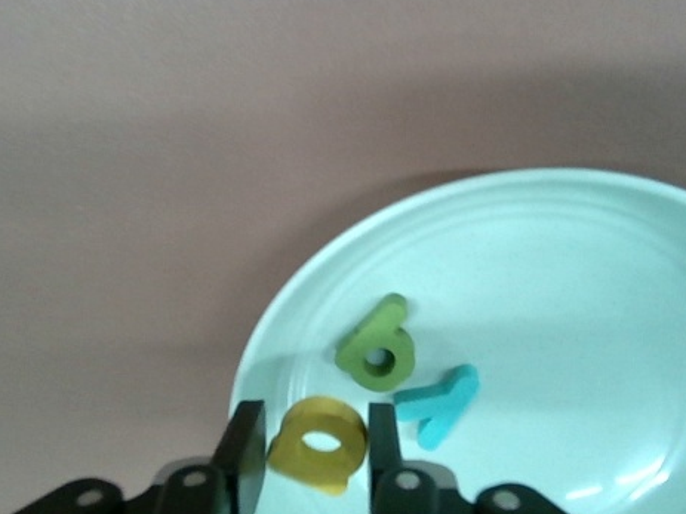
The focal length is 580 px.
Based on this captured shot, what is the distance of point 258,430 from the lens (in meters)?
0.15

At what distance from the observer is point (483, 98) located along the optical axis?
0.566 feet

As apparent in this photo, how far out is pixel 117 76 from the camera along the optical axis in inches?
7.07

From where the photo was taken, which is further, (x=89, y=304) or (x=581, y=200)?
(x=89, y=304)

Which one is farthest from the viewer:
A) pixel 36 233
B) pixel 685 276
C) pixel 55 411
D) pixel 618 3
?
pixel 55 411

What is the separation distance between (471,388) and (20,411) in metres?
0.18

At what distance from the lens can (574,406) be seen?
20.7cm

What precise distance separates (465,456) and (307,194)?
11.7cm

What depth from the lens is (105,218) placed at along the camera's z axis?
0.652 ft

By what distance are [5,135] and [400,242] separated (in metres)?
0.14

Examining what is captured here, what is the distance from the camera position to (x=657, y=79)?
166 millimetres

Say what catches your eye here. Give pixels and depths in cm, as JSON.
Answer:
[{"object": "green plate", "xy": [620, 301], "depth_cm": 18.9}]

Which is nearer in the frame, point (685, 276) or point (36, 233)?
point (685, 276)

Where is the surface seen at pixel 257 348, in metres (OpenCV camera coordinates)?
(-0.027, 0.029, 0.182)

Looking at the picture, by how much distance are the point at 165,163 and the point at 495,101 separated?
108 mm

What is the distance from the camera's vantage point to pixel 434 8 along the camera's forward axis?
0.16 metres

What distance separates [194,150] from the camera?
0.19 metres

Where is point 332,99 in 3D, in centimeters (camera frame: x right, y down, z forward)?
(-0.3, -4.9, 17.7)
